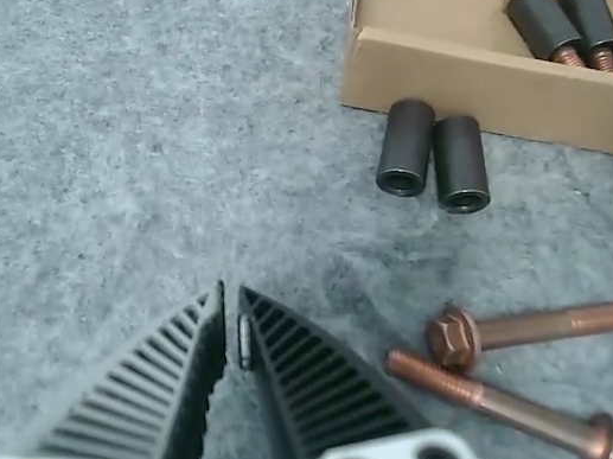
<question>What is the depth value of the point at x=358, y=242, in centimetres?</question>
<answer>approx. 19.0 centimetres</answer>
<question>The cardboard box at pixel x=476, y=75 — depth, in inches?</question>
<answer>approx. 7.6 inches</answer>
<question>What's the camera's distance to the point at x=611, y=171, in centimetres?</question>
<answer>approx. 21.5 centimetres</answer>
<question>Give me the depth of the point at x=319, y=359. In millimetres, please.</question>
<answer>approx. 102 millimetres</answer>
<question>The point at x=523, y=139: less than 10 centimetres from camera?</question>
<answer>no</answer>
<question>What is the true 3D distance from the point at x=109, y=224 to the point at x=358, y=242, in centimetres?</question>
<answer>approx. 8.7 centimetres</answer>
